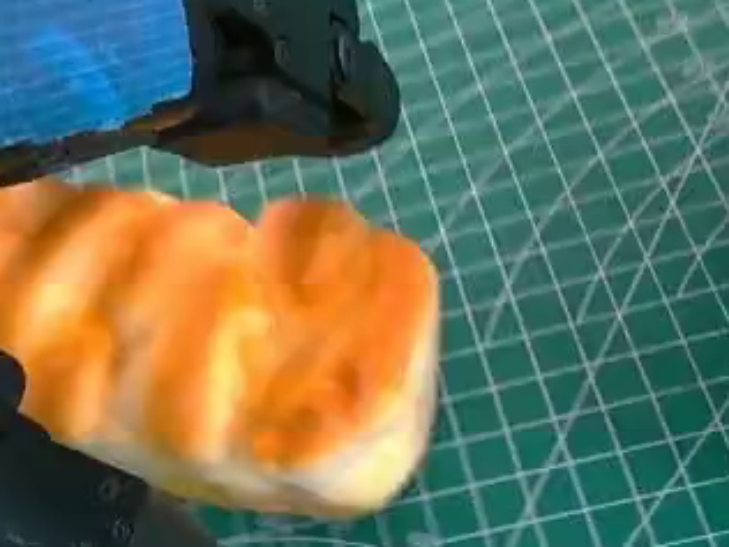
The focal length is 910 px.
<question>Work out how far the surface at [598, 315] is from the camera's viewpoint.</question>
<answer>Approximately 20.3 cm.</answer>
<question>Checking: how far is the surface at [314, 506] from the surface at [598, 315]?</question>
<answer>Approximately 7.8 cm.</answer>
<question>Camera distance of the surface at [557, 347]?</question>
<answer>Approximately 20.0 cm.</answer>
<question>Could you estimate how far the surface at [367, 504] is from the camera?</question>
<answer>Approximately 16.5 cm.</answer>
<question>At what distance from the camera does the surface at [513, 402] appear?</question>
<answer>Approximately 19.4 cm.</answer>
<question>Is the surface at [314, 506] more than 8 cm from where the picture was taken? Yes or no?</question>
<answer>Yes.</answer>
